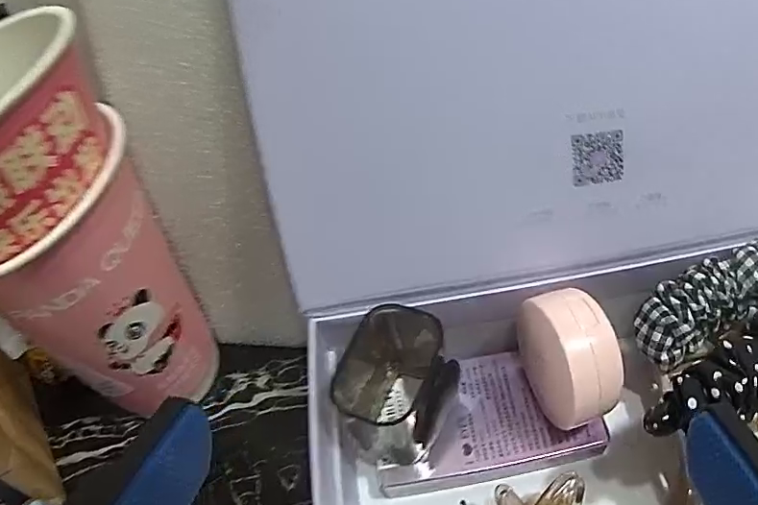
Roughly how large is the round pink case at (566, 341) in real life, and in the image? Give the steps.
Actual size ≈ 4.7 cm
Edge pixels: (552, 292), (590, 420)
Apparent size = √((590 − 552)² + (420 − 292)²) = 134 px
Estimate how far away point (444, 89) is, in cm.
18.5
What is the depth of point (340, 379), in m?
0.195
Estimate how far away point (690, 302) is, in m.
0.211
